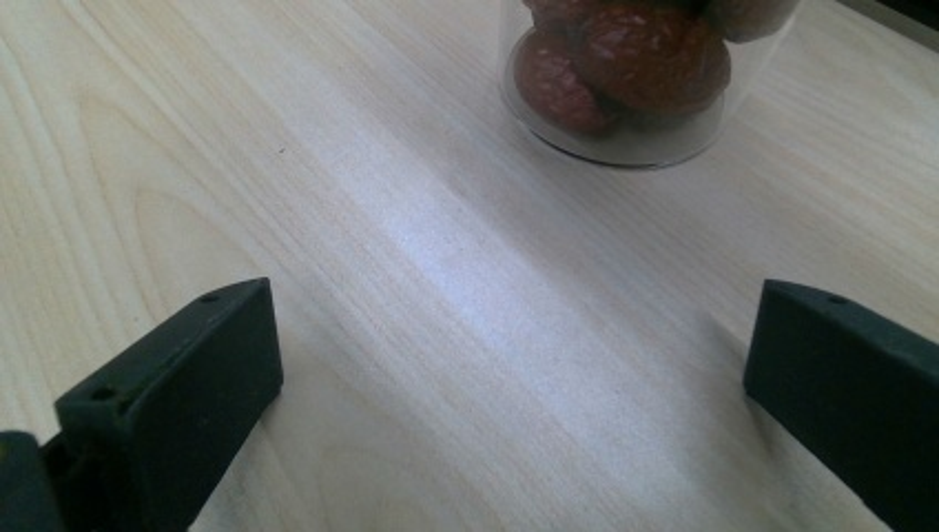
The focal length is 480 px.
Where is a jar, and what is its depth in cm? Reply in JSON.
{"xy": [630, 72], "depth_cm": 10.0}
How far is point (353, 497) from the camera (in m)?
0.087
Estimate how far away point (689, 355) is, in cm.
9.9
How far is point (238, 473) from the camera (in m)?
0.089
